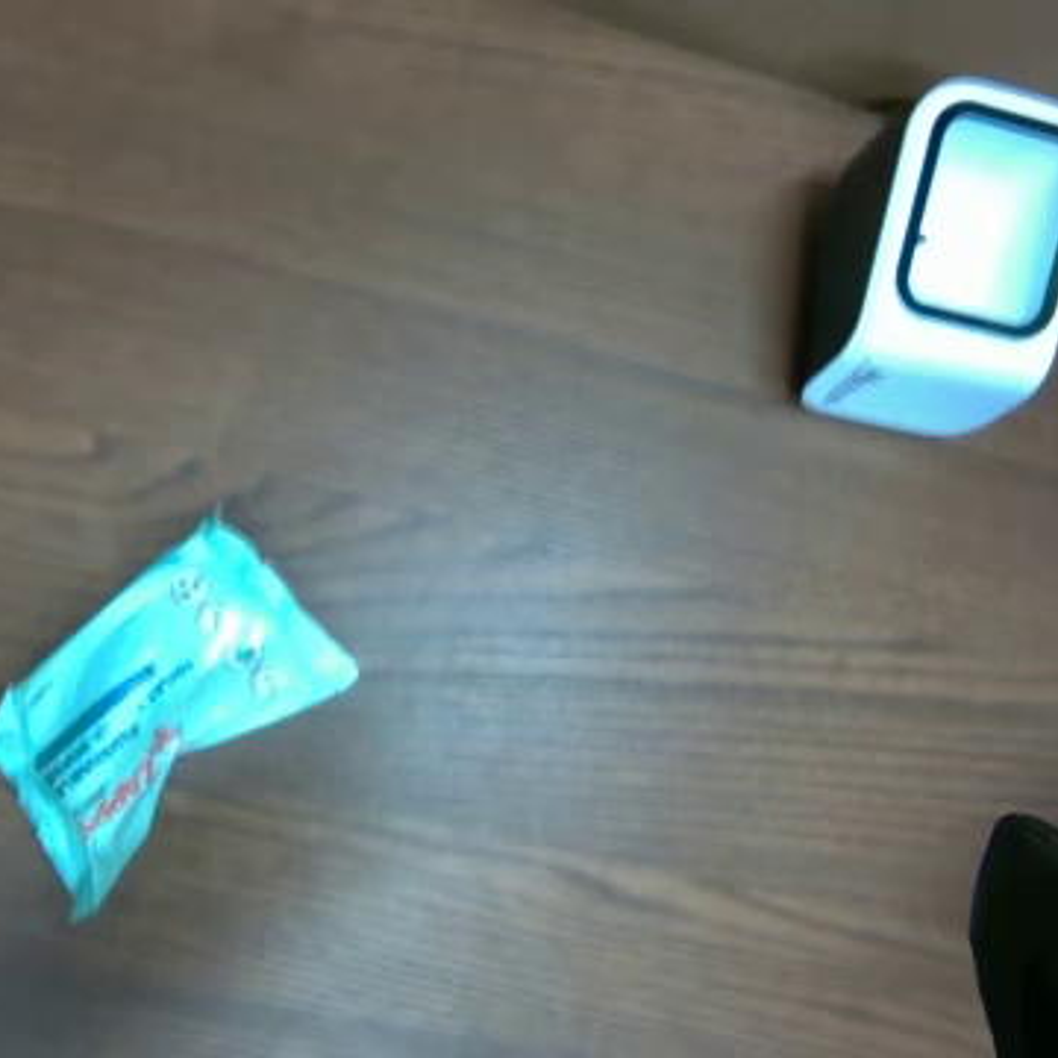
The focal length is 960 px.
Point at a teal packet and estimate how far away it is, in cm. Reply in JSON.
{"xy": [201, 656], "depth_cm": 33.9}
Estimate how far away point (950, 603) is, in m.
0.432
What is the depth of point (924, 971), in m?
0.397
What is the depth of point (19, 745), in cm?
33.2
